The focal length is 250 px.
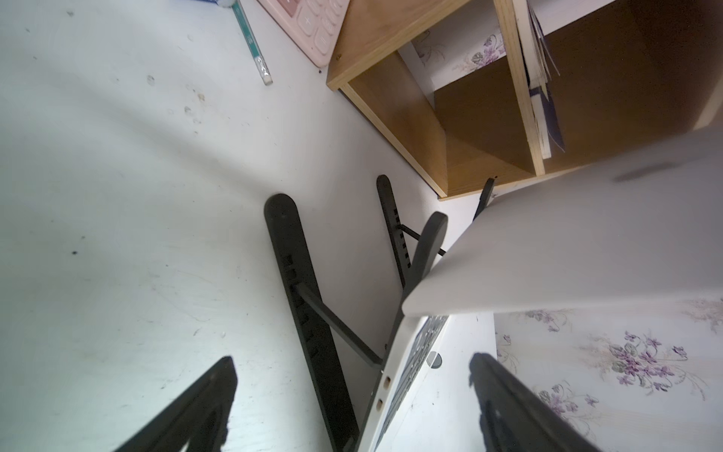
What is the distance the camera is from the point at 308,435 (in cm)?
19.8

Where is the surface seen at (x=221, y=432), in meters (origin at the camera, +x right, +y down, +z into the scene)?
(-0.045, 0.066, 0.084)

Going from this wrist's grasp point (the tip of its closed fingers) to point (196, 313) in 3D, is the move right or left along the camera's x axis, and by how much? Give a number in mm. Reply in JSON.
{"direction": "left", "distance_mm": 97}

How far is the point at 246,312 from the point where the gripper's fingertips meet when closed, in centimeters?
11.1

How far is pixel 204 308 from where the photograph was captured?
15.5 centimetres

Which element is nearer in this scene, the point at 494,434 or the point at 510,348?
the point at 494,434

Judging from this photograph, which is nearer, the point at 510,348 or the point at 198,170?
the point at 198,170

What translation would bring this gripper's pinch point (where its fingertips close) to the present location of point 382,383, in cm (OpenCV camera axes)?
(1.2, 2.0, 2.3)

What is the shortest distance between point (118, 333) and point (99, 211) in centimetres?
5.7

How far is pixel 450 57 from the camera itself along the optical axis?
1.863 ft

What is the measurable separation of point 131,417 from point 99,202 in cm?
10.1

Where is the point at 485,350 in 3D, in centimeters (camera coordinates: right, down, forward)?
(30.9, 28.7, 60.9)

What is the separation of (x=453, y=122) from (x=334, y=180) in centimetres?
37.8

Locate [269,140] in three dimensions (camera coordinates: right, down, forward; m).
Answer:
(-0.073, -0.064, 0.211)

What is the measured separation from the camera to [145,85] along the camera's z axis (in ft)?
0.489

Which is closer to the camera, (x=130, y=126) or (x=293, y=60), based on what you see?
(x=130, y=126)

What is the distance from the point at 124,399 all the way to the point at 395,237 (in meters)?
0.271

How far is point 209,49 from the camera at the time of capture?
0.599 feet

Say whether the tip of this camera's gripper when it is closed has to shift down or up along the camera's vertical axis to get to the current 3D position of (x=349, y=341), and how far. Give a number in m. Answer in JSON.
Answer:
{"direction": "down", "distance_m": 0.021}

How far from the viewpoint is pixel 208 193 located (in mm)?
168

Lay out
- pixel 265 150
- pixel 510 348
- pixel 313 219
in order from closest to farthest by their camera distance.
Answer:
1. pixel 265 150
2. pixel 313 219
3. pixel 510 348

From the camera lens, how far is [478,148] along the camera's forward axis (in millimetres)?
476

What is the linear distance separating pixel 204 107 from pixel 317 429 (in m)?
0.245

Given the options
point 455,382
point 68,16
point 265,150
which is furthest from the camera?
point 455,382

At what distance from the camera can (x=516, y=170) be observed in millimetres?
422

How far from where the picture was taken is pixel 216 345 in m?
0.158

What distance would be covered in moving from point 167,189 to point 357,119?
0.744 ft
